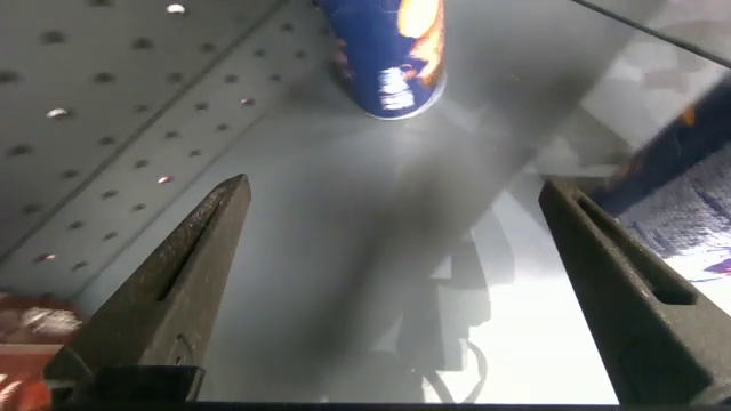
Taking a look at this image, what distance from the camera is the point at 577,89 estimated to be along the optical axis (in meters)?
0.239

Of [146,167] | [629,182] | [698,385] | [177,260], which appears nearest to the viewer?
[698,385]

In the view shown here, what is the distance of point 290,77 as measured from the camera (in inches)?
10.40

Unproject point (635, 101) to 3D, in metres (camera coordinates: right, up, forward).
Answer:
(0.169, 0.068, 0.231)

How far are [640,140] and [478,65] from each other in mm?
110

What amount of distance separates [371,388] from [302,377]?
0.125ft

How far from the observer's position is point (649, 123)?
22.4 centimetres

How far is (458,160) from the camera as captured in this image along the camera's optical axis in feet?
0.763

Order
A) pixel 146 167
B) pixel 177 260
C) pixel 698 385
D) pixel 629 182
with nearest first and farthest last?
pixel 698 385 → pixel 177 260 → pixel 629 182 → pixel 146 167

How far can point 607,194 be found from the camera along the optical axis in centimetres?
19.2

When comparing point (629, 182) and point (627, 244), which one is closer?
point (627, 244)

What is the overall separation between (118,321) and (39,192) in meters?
0.168

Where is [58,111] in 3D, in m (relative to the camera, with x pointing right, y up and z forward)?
(-0.142, 0.046, 0.173)

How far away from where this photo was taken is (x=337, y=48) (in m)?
0.203

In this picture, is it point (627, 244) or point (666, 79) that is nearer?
point (627, 244)

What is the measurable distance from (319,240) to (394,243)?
4.6cm

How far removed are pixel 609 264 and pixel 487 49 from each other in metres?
0.214

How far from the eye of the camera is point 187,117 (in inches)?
8.83

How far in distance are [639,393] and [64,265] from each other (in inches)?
10.96

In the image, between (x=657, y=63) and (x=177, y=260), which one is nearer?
(x=177, y=260)

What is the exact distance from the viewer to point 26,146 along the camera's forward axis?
172mm

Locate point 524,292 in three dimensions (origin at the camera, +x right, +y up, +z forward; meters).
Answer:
(0.086, -0.044, 0.199)

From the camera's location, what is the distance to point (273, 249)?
0.228m
